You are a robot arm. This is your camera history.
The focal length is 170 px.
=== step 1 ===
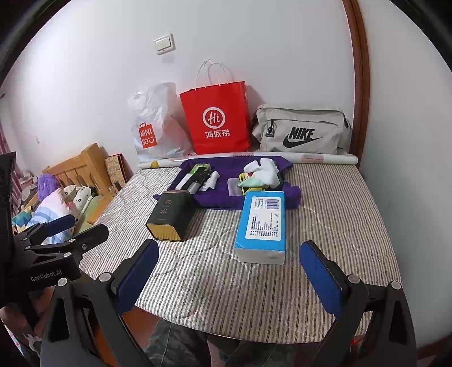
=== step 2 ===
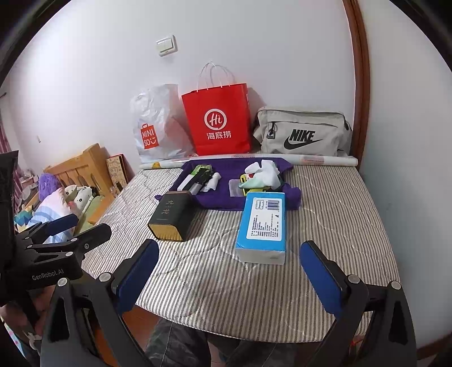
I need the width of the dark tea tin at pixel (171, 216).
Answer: 0.10 m
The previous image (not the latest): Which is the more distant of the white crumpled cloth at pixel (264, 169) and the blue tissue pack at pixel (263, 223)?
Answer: the white crumpled cloth
